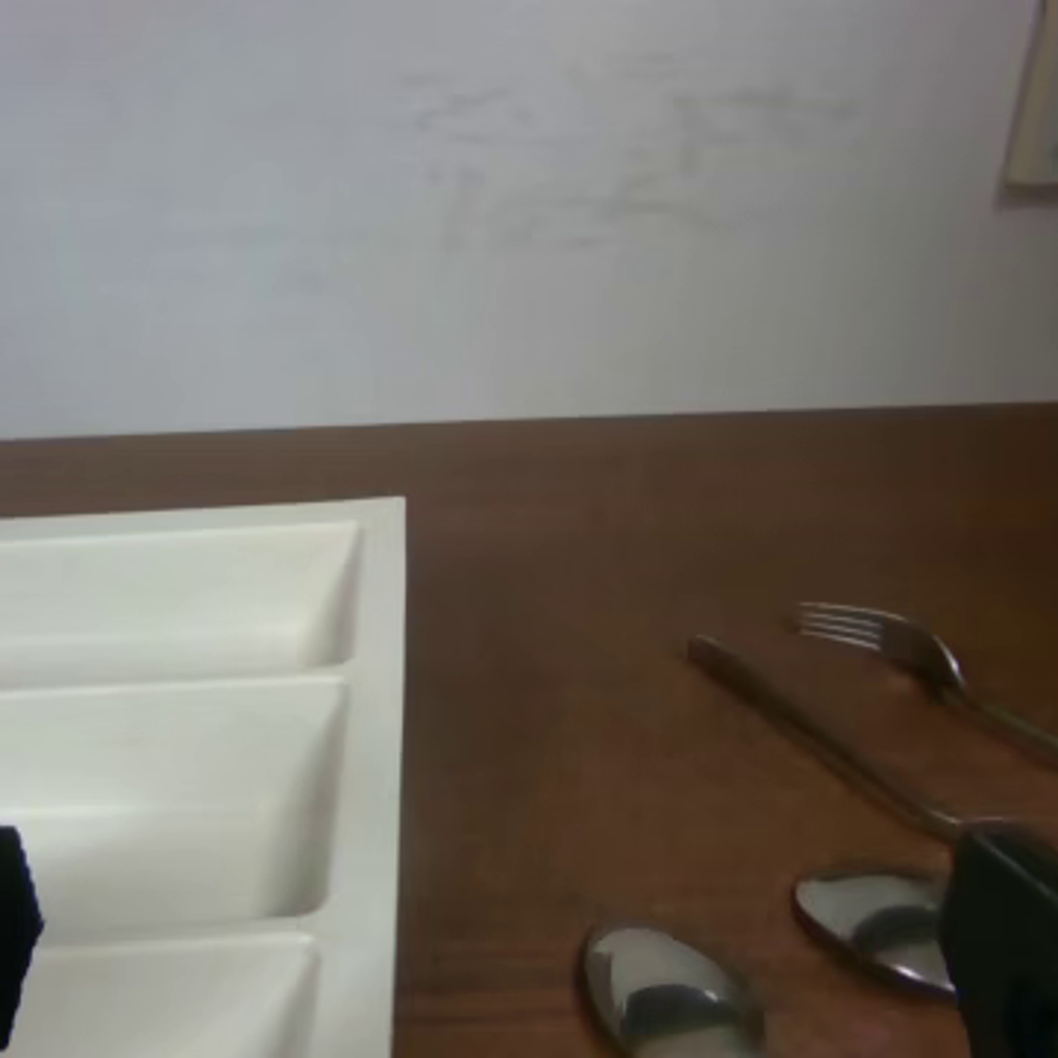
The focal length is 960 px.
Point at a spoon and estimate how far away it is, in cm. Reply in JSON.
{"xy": [677, 1009], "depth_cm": 26.3}
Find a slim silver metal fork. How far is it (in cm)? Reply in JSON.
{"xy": [853, 627], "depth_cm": 41.2}
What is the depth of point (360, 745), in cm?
27.9
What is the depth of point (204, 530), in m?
0.404
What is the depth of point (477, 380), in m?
0.611
